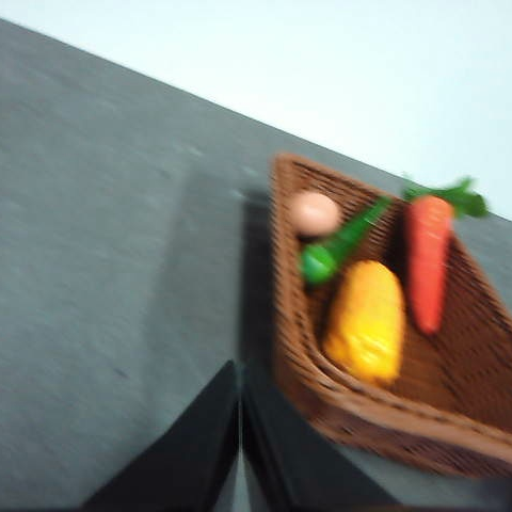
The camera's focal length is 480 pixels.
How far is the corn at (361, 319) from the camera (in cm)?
32.6
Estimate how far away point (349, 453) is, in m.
0.285
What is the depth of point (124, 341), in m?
0.284
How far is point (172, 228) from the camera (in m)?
0.403
